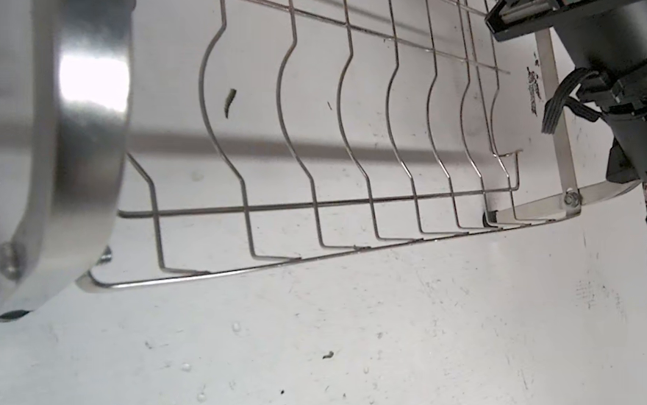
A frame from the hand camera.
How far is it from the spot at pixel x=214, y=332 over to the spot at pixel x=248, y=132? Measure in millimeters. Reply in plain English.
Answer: A string stretched from the spot at pixel x=214, y=332 to the spot at pixel x=248, y=132 would measure 95 millimeters.
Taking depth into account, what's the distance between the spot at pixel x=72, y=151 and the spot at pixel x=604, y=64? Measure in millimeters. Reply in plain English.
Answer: The real-world distance between the spot at pixel x=72, y=151 and the spot at pixel x=604, y=64 is approximately 211 millimeters.
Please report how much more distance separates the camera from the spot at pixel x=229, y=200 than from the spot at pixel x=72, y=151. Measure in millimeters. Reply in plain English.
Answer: The front-to-back separation from the spot at pixel x=72, y=151 back to the spot at pixel x=229, y=200 is 166 millimeters.
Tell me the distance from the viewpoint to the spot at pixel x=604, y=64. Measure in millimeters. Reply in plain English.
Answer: The camera sees the spot at pixel x=604, y=64 at a depth of 210 millimeters.
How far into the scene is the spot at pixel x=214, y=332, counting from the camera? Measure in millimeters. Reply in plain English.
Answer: From the viewpoint of this photo, the spot at pixel x=214, y=332 is 246 millimeters away.
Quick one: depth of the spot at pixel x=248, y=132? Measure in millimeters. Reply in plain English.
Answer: The camera is separated from the spot at pixel x=248, y=132 by 274 millimeters.
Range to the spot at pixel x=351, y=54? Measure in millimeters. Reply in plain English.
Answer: The picture puts the spot at pixel x=351, y=54 at a depth of 324 millimeters.
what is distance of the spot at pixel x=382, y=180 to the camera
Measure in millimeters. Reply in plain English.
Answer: From the lens, the spot at pixel x=382, y=180 is about 325 millimeters away.
